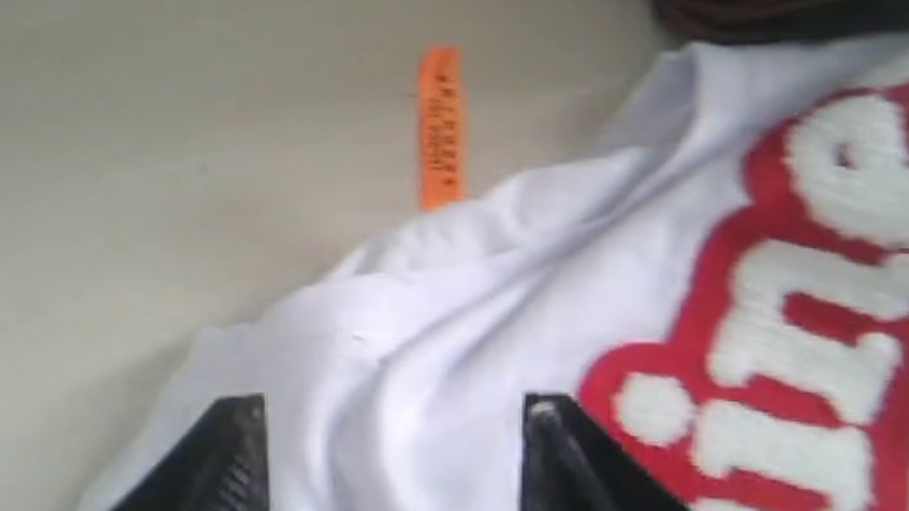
what's the forward distance to the orange tag from the fingertips along the gripper's pointing direction
[m] A rough figure will do.
Answer:
about 0.23 m
Gripper aimed at the orange tag, within 0.042 m? True or false?
Answer:
true
